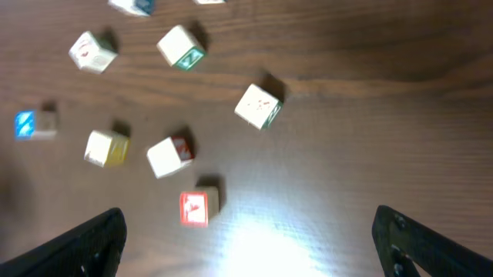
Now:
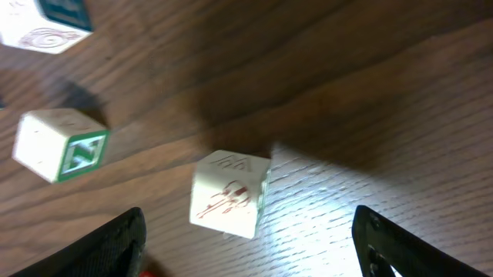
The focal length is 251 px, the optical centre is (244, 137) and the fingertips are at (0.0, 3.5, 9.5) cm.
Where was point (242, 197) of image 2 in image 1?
[266, 106]
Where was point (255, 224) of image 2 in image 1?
[266, 119]
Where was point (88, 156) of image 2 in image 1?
[190, 61]
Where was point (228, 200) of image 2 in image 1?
[259, 104]
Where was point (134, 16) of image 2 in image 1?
[250, 5]
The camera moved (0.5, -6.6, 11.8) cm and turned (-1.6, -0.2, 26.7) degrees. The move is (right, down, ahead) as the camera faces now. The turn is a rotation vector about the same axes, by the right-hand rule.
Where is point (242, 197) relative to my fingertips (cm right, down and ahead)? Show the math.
Match in image 1: (266, 106)
Lens distortion: small
Corrected for the turn = (266, 106) rotated by (1.6, 0.2, -26.7) degrees = (249, 92)
Shift in y = 92 − 197 = -105 px
Pixels from centre = 92 − 137 = -45 px
Depth = (focal length × move down − pixels from centre × move ahead) ÷ shift = (251 × (-6.6) − (-45) × 11.8) ÷ (-105) = (-1656.6 − (-531)) ÷ (-105) = -1125.6 ÷ (-105) = 10.7 cm
Right of the camera = (x − centre x) × depth ÷ focal length = (242 − 244) × 10.7 ÷ 251 = -0.1 cm
Down from the camera = (y − centre y) × depth ÷ focal length = (197 − 137) × 10.7 ÷ 251 = 2.6 cm
Offset = (right, down, depth) − fingertips = (-0.1, 2.6, 10.7) − (0.0, 3.5, 9.5) = (-0.1, -0.9, 1.2) cm
Between the fingers? no
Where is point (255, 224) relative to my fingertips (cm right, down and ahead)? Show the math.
Match in image 1: (266, 119)
Lens distortion: small
Corrected for the turn = (266, 119) rotated by (1.6, 0.2, -26.7) degrees = (255, 104)
Shift in y = 104 − 224 = -120 px
Pixels from centre = 104 − 137 = -33 px
Depth = (focal length × move down − pixels from centre × move ahead) ÷ shift = (251 × (-6.6) − (-33) × 11.8) ÷ (-120) = (-1656.6 − (-389.4)) ÷ (-120) = -1267.2 ÷ (-120) = 10.6 cm
Right of the camera = (x − centre x) × depth ÷ focal length = (255 − 244) × 10.6 ÷ 251 = 0.5 cm
Down from the camera = (y − centre y) × depth ÷ focal length = (224 − 137) × 10.6 ÷ 251 = 3.7 cm
Offset = (right, down, depth) − fingertips = (0.5, 3.7, 10.6) − (0.0, 3.5, 9.5) = (0.5, 0.2, 1.1) cm
Between the fingers? maybe
